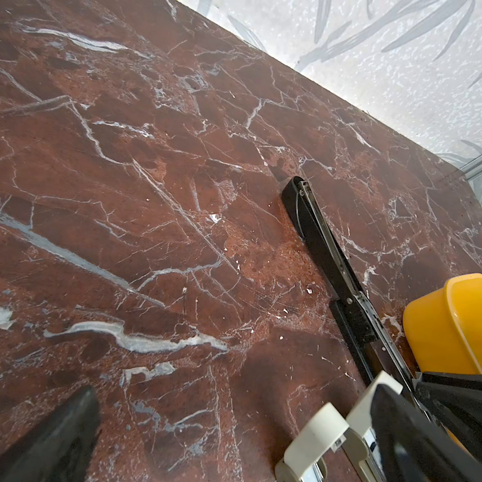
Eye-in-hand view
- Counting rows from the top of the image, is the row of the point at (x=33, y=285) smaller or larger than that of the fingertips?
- Smaller.
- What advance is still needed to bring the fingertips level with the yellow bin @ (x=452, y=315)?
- About 6.1 inches.
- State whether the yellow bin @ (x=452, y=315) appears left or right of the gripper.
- Right.
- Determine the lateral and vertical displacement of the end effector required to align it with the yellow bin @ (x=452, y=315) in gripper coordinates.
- Right 8.8 inches and down 3.9 inches.
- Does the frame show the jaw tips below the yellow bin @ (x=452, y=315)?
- Yes.
